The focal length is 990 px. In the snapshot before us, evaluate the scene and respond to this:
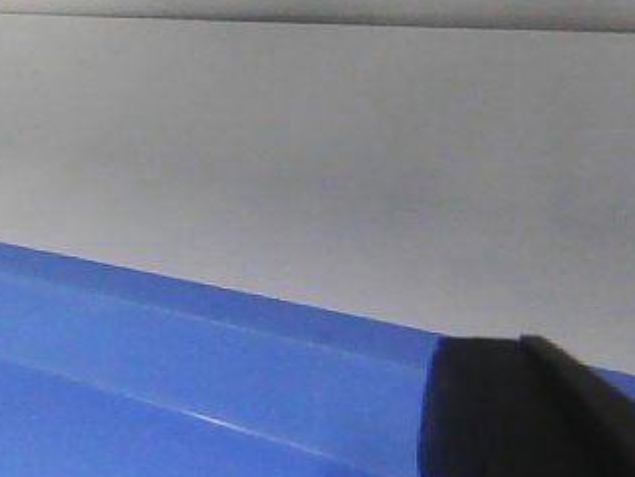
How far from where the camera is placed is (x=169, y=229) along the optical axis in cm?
36.9

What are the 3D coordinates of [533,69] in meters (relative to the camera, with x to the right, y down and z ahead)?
(0.085, -0.068, 0.405)

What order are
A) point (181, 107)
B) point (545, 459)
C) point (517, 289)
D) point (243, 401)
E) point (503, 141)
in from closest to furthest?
point (545, 459) → point (243, 401) → point (517, 289) → point (503, 141) → point (181, 107)

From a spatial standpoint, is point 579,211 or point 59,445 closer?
point 59,445

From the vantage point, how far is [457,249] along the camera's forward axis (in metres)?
0.329

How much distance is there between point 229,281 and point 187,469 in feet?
0.260

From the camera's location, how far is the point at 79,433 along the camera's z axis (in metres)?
0.292

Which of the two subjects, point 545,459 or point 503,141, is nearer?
point 545,459

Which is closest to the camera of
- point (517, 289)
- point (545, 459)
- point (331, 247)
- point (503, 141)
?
point (545, 459)

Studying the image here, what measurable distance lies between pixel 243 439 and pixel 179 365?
28 millimetres

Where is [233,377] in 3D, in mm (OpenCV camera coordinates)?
(-24, 39, 278)

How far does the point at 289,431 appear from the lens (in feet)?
0.902

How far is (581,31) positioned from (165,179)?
7.26 inches

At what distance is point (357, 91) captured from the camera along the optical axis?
42.0cm

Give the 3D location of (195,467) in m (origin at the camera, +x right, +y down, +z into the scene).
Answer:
(-0.034, 0.062, 0.274)

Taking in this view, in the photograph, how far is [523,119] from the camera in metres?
0.380

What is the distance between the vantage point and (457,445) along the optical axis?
103mm

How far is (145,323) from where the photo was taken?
0.289m

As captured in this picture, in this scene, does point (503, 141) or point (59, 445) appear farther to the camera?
point (503, 141)

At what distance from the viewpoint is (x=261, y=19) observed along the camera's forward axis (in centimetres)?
50.0

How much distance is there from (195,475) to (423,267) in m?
0.101

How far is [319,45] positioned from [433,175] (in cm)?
12.4

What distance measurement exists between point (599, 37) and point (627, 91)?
0.043 m
